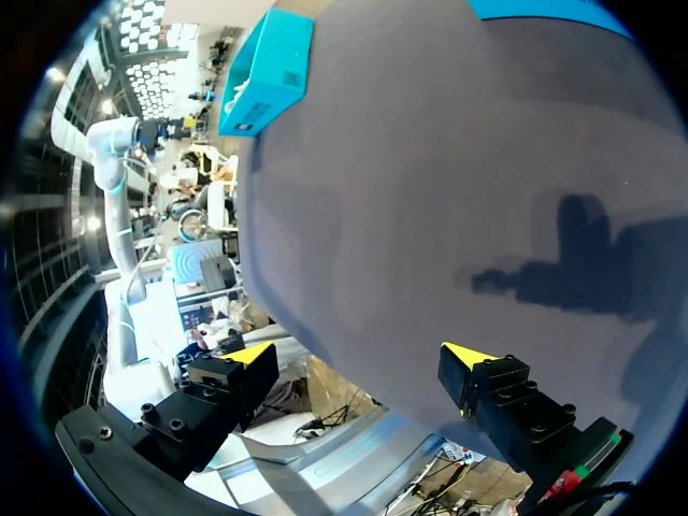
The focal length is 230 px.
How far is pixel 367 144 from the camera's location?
12.25 inches

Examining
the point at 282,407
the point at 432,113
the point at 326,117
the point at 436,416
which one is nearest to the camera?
the point at 432,113

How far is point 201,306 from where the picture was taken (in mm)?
4283

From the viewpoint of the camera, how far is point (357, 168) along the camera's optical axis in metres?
0.336

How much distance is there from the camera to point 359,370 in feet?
1.371

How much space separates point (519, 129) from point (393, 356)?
0.363m

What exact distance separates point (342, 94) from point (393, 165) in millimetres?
195

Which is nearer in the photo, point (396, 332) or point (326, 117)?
point (396, 332)

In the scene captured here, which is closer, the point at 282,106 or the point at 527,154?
the point at 527,154

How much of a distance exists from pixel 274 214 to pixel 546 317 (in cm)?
62.3

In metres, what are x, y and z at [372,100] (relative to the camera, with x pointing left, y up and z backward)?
(-0.021, 0.256, -0.286)

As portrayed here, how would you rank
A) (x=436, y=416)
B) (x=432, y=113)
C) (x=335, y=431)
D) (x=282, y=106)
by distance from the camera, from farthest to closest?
1. (x=335, y=431)
2. (x=282, y=106)
3. (x=436, y=416)
4. (x=432, y=113)

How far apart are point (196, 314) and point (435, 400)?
5578 mm

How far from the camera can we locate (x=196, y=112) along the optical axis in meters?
4.603

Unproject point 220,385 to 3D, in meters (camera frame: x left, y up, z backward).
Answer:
(0.053, -0.047, -0.066)

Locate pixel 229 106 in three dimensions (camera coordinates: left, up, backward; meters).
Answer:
(0.430, 0.521, -0.521)

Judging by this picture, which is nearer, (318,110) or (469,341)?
(469,341)

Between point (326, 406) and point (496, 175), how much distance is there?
2.872 metres

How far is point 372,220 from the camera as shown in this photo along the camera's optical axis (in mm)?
333

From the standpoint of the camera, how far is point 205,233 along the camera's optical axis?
2791mm

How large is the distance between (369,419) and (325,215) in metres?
0.676

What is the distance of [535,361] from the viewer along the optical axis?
0.599ft

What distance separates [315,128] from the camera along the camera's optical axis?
1.293 ft
